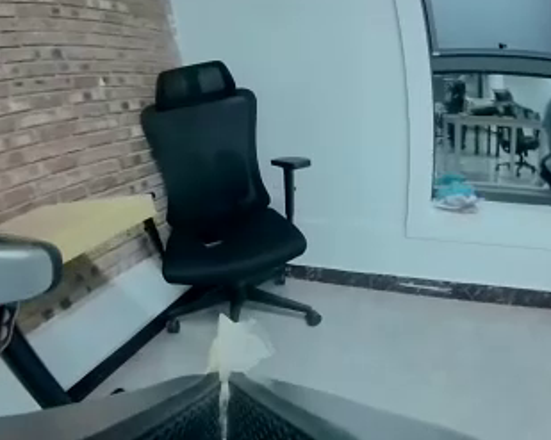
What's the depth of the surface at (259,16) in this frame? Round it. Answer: Estimated at 108 centimeters.
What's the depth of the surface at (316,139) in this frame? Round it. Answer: Estimated at 120 centimeters.
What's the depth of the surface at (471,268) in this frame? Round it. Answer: Estimated at 109 centimeters.
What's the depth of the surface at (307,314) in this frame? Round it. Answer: Estimated at 113 centimeters.
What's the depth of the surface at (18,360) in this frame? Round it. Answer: Estimated at 38 centimeters.
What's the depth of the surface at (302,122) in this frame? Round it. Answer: Estimated at 120 centimeters.
